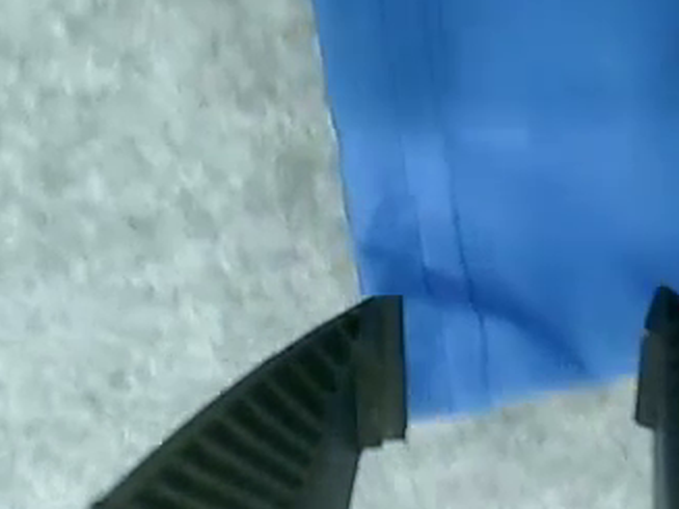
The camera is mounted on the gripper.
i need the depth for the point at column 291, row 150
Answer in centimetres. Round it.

Its depth is about 17 centimetres.

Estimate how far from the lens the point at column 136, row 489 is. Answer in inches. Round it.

Estimated at 4 inches.

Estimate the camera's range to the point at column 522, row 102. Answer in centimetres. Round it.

About 15 centimetres.

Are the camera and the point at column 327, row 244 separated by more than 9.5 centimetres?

Yep.

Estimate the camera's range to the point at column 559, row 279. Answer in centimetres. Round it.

I'd estimate 17 centimetres.

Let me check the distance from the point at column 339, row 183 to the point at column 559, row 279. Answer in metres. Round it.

It comes to 0.04 metres.

